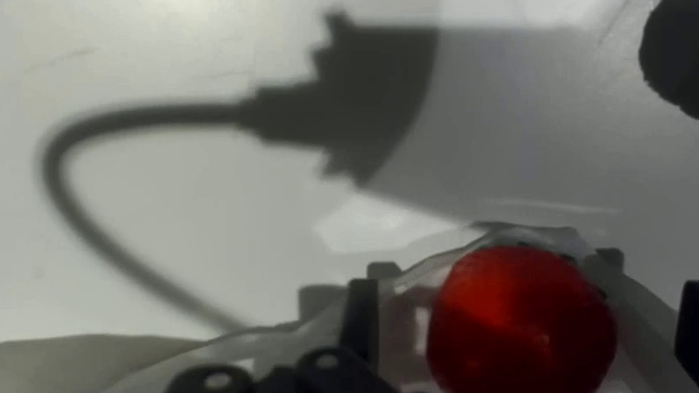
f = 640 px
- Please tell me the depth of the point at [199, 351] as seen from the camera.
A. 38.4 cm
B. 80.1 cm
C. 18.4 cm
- C
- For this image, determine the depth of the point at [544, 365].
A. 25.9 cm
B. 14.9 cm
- B
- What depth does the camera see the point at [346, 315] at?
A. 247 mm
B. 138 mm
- B
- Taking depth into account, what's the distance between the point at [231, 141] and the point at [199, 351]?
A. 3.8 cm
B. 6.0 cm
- B
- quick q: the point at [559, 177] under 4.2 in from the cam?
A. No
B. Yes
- A
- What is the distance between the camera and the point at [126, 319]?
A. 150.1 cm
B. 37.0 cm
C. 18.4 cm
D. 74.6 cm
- C
